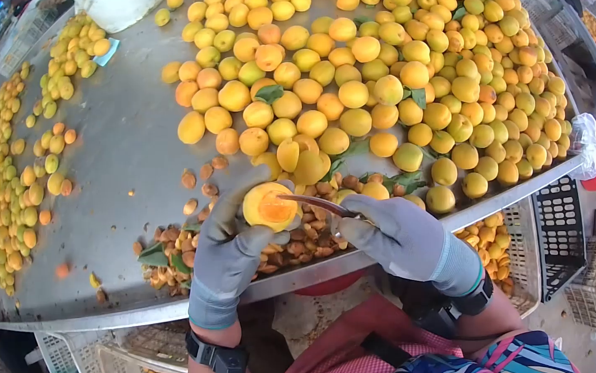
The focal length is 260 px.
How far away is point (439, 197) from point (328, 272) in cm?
20.3

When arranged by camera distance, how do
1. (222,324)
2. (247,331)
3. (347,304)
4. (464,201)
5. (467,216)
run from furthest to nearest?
(347,304) > (247,331) > (464,201) > (467,216) > (222,324)

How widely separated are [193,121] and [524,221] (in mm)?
858

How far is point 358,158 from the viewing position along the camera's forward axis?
0.39 meters

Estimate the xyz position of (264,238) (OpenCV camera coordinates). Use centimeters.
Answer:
(-3.0, 4.5, 22.2)

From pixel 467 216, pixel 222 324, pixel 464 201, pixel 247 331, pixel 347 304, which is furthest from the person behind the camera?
pixel 347 304

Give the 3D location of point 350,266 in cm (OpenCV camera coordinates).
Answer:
(6.8, 10.6, 32.1)

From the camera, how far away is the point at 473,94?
1.114 ft

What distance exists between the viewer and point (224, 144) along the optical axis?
36.7 centimetres

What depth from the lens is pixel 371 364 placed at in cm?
29.5

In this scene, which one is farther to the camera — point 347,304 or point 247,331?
point 347,304

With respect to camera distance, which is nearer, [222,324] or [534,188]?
[222,324]

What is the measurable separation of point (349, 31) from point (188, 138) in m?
0.32

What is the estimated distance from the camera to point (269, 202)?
8.57 inches

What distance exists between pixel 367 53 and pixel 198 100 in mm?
284

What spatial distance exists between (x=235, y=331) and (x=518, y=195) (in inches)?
19.66

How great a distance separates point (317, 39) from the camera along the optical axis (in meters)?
0.40

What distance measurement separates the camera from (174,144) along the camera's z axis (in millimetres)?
414

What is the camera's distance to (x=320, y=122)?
369 millimetres

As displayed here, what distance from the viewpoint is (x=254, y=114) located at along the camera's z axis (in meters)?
0.37

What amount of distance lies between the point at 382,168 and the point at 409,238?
0.22 metres

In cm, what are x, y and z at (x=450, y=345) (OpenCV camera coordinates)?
(24.0, 26.3, 30.5)
